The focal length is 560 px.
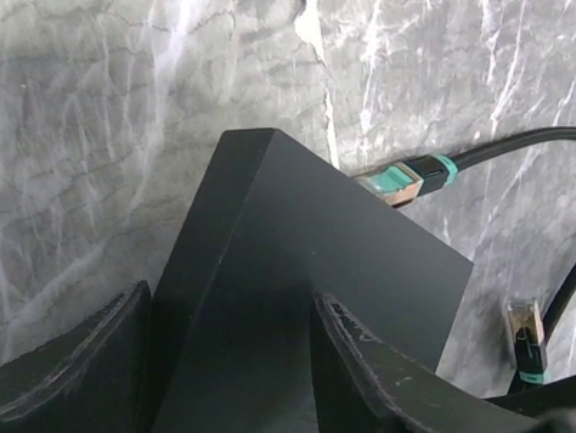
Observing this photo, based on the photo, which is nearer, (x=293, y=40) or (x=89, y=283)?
(x=89, y=283)

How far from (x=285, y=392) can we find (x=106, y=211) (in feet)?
0.222

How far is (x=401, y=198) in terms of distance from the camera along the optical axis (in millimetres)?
195

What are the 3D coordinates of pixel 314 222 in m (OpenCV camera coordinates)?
(0.007, 0.002, 0.150)

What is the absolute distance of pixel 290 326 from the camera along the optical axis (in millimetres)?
149

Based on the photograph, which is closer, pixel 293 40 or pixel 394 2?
pixel 293 40

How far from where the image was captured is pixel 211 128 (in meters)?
0.160

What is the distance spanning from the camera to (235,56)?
16.3 cm

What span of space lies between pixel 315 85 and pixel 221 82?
3.5 cm

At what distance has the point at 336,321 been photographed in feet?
0.388

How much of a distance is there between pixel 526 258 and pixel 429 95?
0.104 m

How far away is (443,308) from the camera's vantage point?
19.2 cm

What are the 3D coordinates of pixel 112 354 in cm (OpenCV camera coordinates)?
(-3.4, 2.7, 10.6)

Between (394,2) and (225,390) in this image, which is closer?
(225,390)

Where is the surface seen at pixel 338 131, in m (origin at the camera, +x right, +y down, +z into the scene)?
(0.017, -0.028, 0.190)

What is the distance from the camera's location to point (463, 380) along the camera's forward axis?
250 millimetres

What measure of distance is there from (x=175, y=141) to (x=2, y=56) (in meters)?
0.047

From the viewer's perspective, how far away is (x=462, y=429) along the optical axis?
0.064 metres

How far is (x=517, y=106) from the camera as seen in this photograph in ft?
0.832

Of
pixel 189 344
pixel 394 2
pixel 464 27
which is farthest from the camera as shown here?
pixel 464 27

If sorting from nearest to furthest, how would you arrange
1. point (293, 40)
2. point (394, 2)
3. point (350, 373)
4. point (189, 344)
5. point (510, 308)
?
point (350, 373) < point (189, 344) < point (293, 40) < point (394, 2) < point (510, 308)

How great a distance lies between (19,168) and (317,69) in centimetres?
9.7

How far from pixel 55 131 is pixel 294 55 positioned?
3.05 inches
